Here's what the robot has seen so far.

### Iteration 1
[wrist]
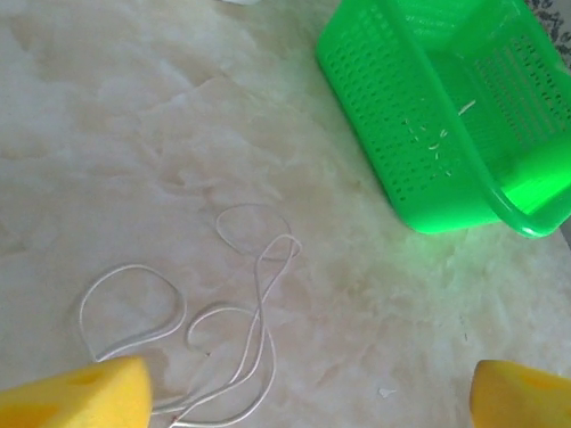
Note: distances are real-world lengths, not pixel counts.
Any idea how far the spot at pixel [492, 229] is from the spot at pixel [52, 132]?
41.3 cm

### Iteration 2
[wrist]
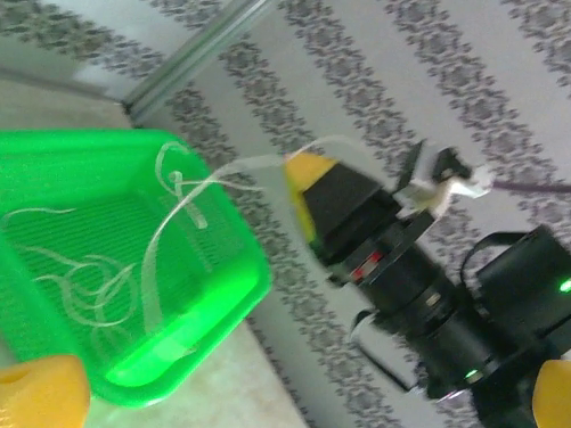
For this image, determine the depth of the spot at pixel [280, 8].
74.1 cm
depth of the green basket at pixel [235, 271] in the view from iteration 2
65.6 cm
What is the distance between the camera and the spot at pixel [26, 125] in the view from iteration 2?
56.7 cm
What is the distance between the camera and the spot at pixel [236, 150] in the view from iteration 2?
78.9 cm
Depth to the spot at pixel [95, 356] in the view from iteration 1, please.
19.4 cm
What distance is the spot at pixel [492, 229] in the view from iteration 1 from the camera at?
46.1 cm
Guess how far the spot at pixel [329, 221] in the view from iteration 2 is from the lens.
29.7 cm
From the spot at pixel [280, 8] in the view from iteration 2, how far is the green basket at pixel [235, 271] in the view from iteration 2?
43.6 cm
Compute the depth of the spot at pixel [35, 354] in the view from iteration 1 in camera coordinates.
18.2 cm
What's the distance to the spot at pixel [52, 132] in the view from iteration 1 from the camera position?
22.3 cm
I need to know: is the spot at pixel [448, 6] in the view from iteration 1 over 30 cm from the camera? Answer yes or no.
yes
